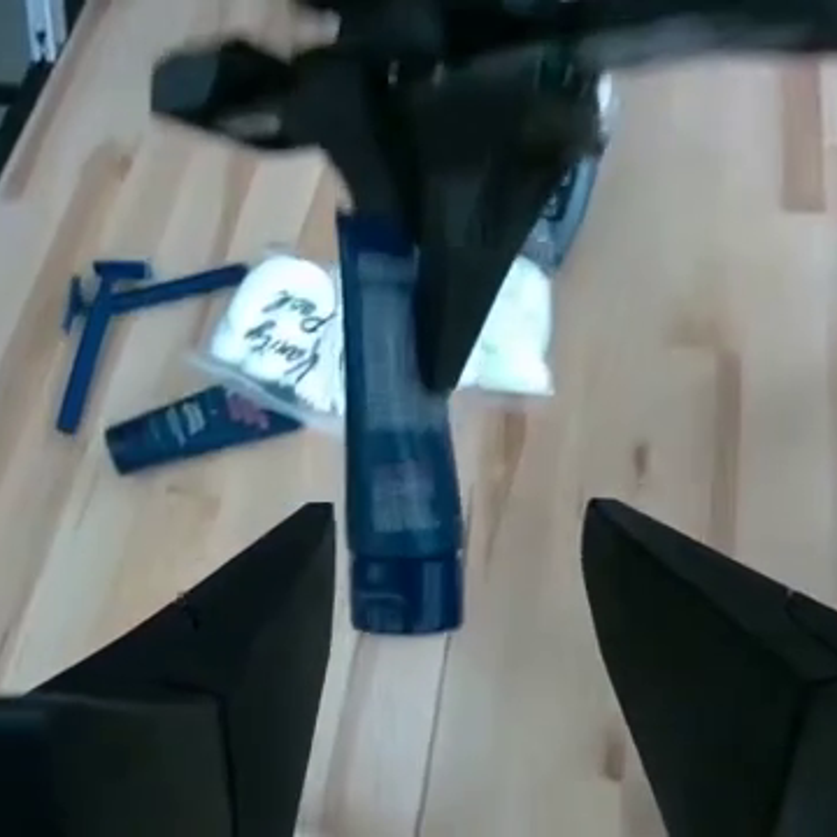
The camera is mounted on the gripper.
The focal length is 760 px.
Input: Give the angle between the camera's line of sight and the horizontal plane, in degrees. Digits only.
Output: 66
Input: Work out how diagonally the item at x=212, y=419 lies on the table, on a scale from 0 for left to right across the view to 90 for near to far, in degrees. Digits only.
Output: 18
